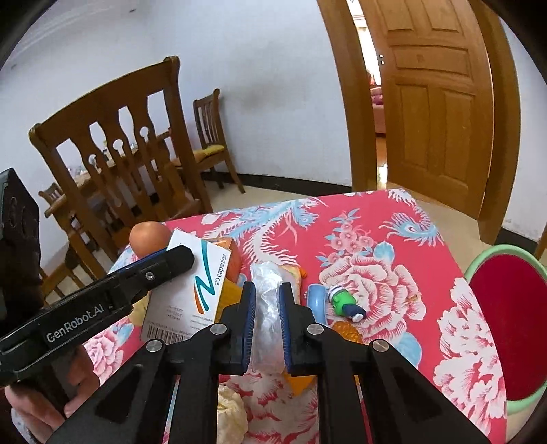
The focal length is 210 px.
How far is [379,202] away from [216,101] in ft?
4.97

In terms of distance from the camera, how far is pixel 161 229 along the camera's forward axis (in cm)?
30.8

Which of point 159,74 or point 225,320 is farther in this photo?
point 159,74

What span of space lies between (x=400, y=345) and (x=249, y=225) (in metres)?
0.27

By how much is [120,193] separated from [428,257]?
0.64 metres

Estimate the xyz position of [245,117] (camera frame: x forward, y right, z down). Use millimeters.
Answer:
(1405, -171, -871)

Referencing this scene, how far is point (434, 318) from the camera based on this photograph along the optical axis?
14.1 centimetres

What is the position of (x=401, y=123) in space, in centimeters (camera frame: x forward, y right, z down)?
(105.0, 88.0, -72.9)

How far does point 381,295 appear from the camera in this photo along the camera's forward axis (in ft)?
0.60

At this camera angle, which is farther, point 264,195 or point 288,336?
point 264,195

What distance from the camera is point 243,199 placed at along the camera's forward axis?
1.71 meters

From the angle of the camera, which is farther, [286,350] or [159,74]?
[159,74]

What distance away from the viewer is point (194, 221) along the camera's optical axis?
0.40 meters

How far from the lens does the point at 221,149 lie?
5.048ft

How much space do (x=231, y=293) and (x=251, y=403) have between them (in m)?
0.10

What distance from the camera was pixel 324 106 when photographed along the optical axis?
994 mm

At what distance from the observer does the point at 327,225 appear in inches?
11.58

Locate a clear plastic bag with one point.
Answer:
(268, 301)

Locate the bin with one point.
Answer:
(503, 328)
